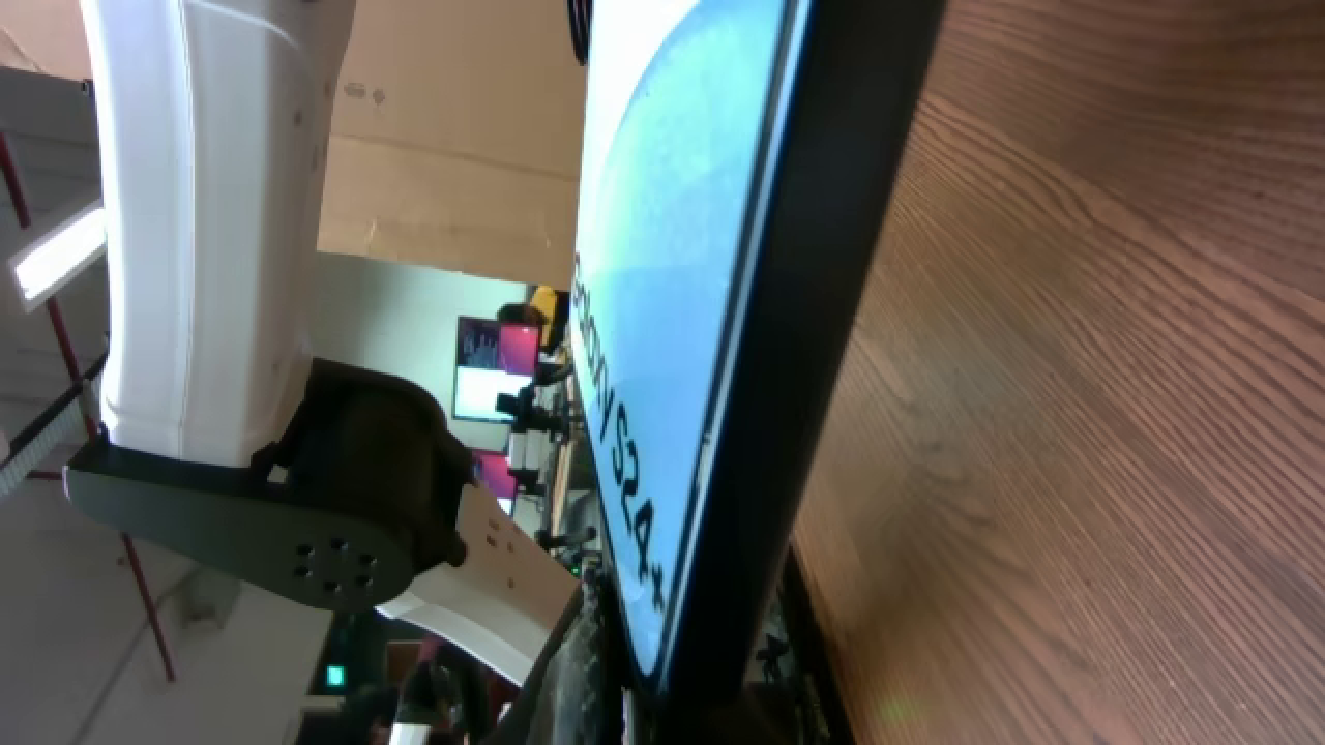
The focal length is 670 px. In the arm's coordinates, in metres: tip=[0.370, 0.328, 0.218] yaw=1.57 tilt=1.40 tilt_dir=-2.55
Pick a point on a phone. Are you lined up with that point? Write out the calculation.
Phone: at (673, 311)
Where the gripper would land if lowered straight down: right of the image
Gap right in the image ≈ 0.053 m (as if seen from straight overhead; perspective puts the point's pixel left of the landing spot)
Gap up in the image ≈ 0.014 m
Image right, in the arm's axes = (cos(yaw), sin(yaw)) = (cos(1.57), sin(1.57)) = (0.001, 1.000)
Image up, in the arm's axes = (-sin(yaw), cos(yaw)) = (-1.000, 0.001)
Move = gap right · image right + gap up · image up = 0.053 · (0.001, 1.000) + 0.014 · (-1.000, 0.001) = (-0.014, 0.053) m
Goal = tip + move = (0.370, 0.328) + (-0.014, 0.053) = (0.356, 0.381) m
Length of the move = √((-0.014)² + 0.053²) = 0.055 m
Lined up (within 0.02 m)? 0.055 ≥ 0.02, so no
